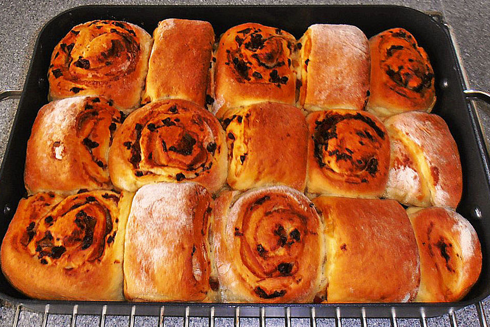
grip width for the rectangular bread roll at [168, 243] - 6.0 cm.
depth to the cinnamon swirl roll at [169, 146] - 46.8 cm.
